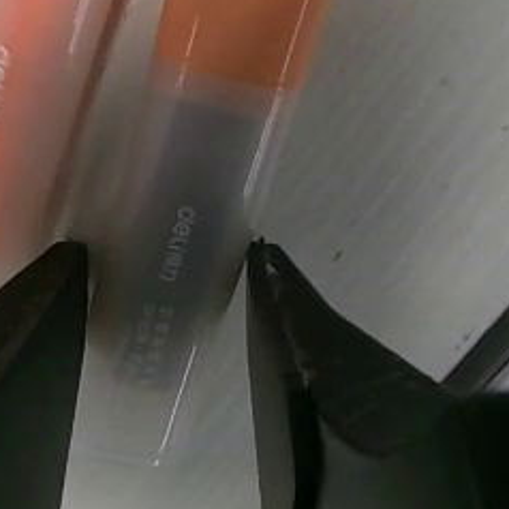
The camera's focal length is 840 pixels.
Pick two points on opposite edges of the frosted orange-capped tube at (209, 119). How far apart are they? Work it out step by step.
Actual span ≈ 2.3 cm
Endpoints: (145, 103), (282, 139)
Span in pixels = sqrt((282 - 145)^2 + (139 - 103)^2) = 142 px
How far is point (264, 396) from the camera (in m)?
0.109
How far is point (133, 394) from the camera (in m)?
0.154
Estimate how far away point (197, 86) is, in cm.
12.7
